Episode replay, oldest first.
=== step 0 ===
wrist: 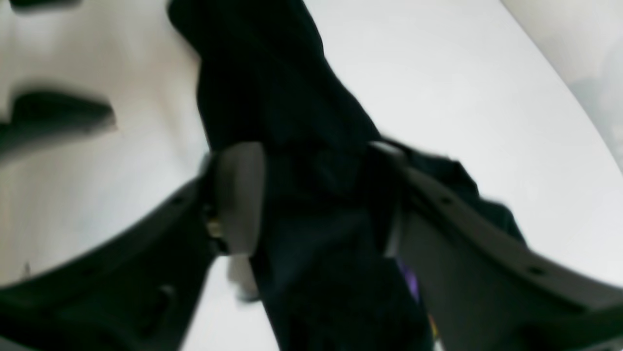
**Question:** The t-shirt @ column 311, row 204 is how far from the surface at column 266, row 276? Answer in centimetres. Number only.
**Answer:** 6.9

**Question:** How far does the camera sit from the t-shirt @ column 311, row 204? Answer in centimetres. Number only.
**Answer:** 22.8

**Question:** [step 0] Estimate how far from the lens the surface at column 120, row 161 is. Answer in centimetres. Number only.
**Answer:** 21.1

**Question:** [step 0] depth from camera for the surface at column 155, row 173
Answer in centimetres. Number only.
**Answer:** 21.6

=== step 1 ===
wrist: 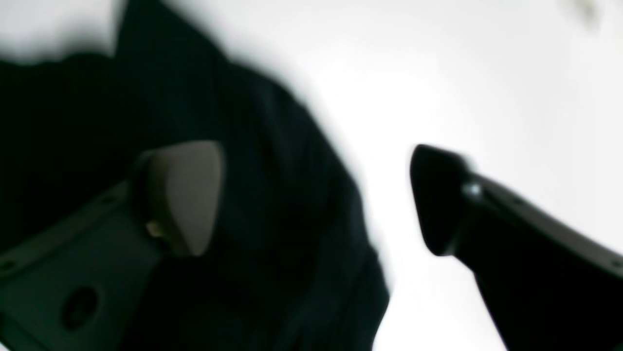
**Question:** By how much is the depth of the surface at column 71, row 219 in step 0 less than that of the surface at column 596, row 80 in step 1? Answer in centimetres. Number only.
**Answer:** 7.8

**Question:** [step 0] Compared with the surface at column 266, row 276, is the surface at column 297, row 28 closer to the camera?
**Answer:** no

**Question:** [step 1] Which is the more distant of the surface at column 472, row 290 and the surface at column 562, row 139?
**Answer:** surface at column 562, row 139

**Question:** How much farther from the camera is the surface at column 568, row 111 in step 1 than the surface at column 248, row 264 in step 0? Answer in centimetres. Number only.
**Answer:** 3.8

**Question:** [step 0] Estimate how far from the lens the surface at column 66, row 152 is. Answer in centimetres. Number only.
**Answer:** 20.2

